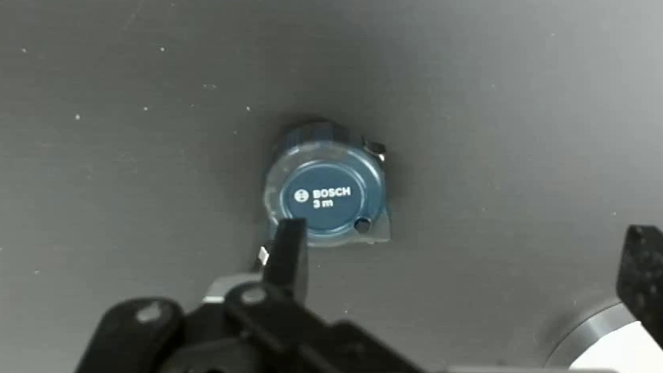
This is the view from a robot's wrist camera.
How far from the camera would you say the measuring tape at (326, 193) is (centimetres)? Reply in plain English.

The z-distance from the camera to the measuring tape at (326, 193) is 27.2 centimetres.

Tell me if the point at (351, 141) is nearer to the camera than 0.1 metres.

no

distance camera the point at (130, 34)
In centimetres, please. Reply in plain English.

The range from the camera to the point at (130, 34) is 28.1 centimetres.

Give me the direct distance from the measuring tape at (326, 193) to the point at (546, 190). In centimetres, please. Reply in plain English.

Measured point to point, the measuring tape at (326, 193) and the point at (546, 190) are 12.9 centimetres apart.

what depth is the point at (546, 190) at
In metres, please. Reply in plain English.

The point at (546, 190) has a depth from the camera of 0.318 metres.

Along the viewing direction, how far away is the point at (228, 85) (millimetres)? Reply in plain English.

The distance between the lens and the point at (228, 85) is 292 millimetres.

